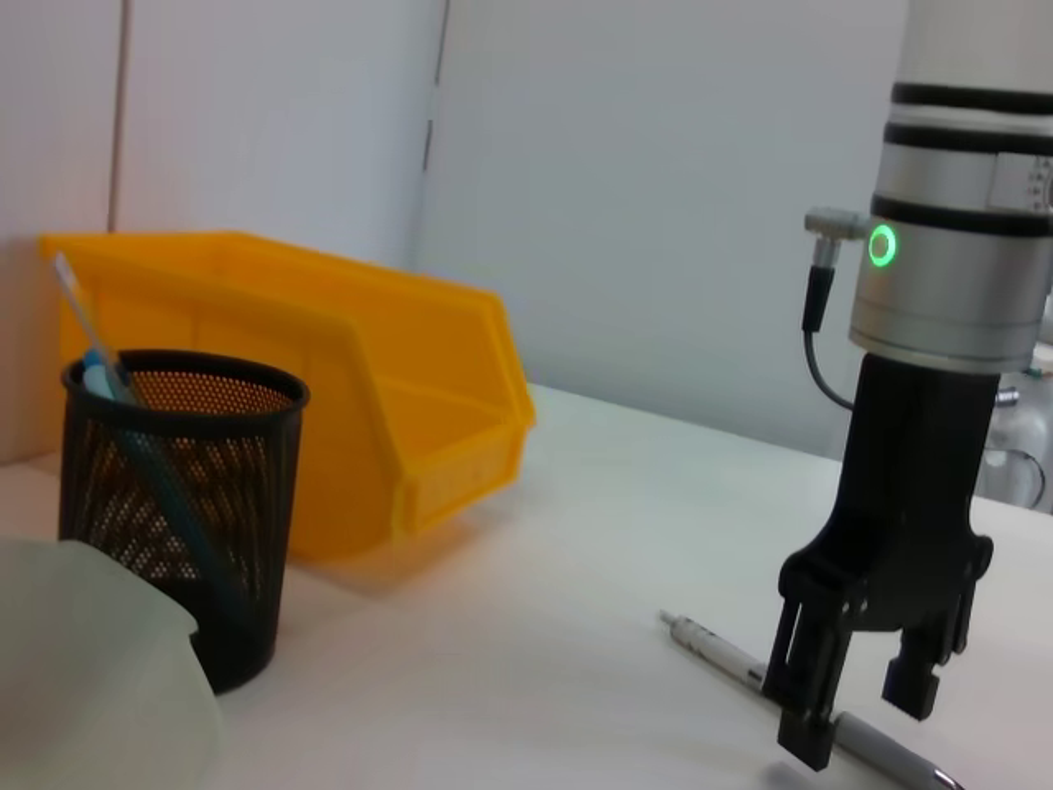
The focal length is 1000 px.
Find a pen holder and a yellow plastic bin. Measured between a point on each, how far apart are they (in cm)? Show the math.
Pen holder: pixel (176, 481), depth ≈ 32.5 cm
Yellow plastic bin: pixel (418, 418), depth ≈ 55.8 cm
Difference in the image plane ≈ 5.8 cm
Depth difference = 55.8 − 32.5 = 23.3 cm
Total distance = √(difference in the image plane² + depth difference²) = √(5.8² + 23.3²) = 24.0 cm
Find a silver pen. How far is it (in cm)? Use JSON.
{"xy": [867, 744], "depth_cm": 37.8}
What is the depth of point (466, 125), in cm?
88.7
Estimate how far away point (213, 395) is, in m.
0.394
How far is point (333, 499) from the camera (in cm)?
44.3
